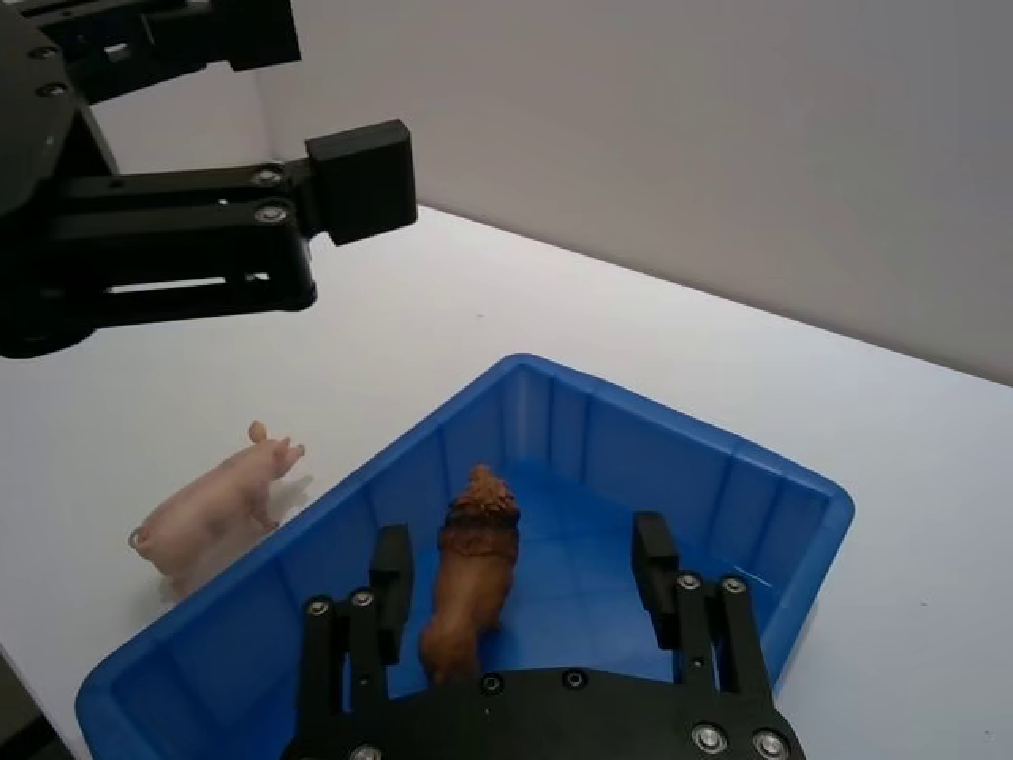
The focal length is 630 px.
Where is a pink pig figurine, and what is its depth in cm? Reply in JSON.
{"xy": [192, 521], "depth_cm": 29.0}
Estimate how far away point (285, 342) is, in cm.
48.7
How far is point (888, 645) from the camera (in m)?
0.281
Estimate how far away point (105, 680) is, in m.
0.201
